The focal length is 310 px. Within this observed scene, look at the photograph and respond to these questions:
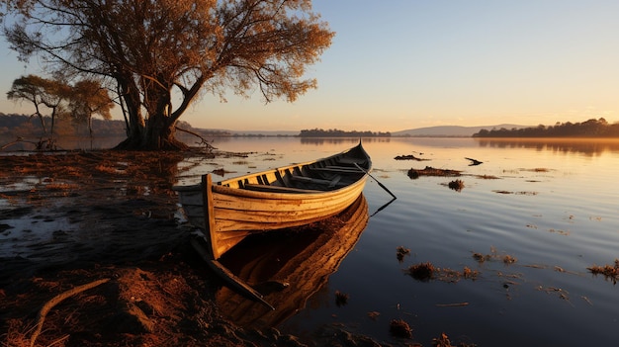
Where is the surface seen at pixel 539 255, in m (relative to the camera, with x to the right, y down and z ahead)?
(5.84, 2.08, 7.84)

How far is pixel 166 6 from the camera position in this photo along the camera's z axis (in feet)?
67.0

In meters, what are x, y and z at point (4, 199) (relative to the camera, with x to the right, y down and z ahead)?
(-10.53, 0.89, 10.65)

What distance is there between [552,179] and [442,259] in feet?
61.1

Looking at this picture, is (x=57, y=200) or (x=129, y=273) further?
(x=57, y=200)

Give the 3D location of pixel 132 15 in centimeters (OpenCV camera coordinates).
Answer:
(-1183, -1054, 2056)

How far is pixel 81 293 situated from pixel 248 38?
26.0 metres

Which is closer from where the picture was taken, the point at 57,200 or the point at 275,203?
the point at 275,203

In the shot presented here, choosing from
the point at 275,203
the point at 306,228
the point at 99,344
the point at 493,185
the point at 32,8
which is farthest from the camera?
the point at 32,8

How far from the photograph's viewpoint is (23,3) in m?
21.4

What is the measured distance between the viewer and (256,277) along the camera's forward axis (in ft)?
20.1

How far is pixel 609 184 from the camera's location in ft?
61.5

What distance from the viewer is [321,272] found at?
658 centimetres

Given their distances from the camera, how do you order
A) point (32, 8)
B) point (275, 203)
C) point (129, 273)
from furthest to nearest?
point (32, 8) → point (275, 203) → point (129, 273)

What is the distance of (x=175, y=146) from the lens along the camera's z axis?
31.4 metres

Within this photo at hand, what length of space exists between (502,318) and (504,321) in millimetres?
81

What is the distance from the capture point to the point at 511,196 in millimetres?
15164

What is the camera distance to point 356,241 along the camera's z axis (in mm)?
8711

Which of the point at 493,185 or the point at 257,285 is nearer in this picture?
the point at 257,285

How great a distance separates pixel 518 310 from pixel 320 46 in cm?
2657

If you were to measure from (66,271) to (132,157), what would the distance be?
22.2 meters

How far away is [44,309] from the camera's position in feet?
11.3

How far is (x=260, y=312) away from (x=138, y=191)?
10585 millimetres
